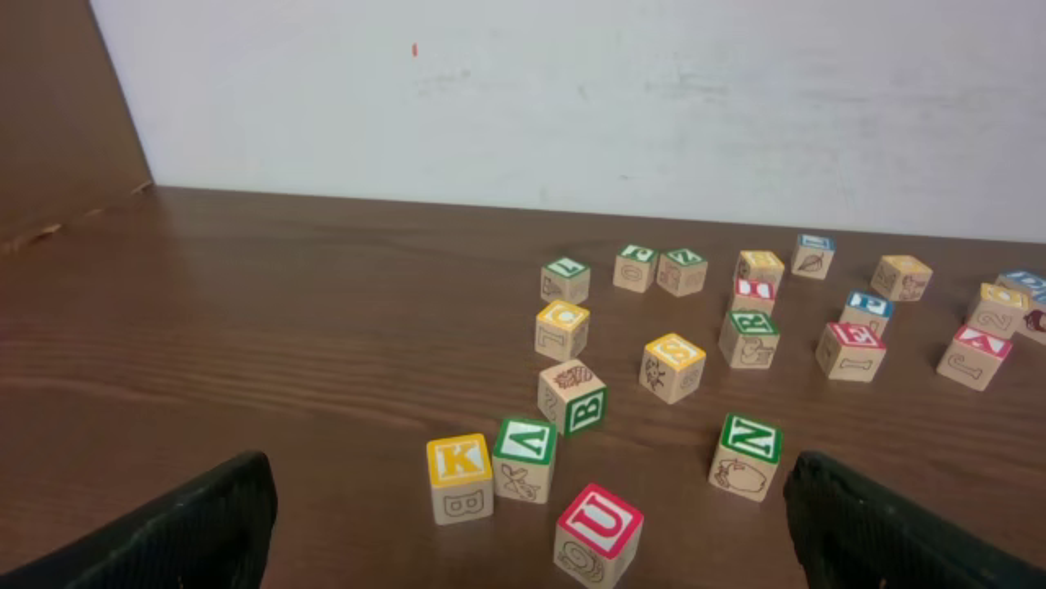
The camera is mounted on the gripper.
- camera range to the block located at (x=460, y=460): 267 mm.
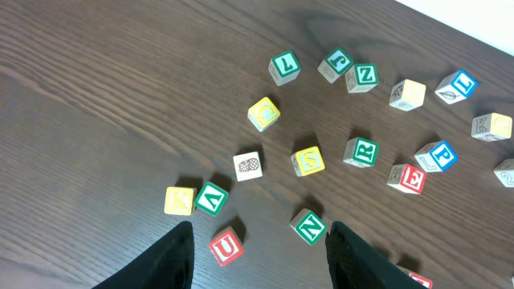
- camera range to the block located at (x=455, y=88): 350 mm.
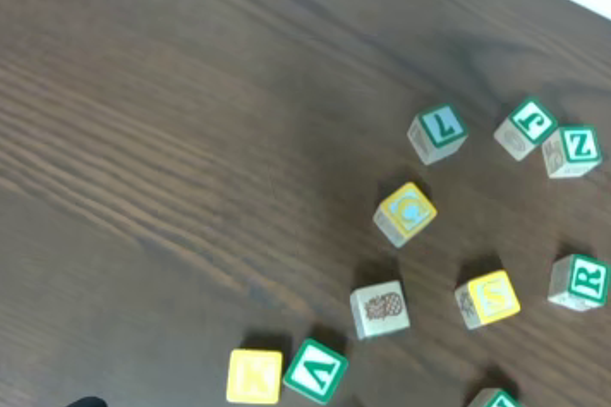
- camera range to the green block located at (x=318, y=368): 340 mm.
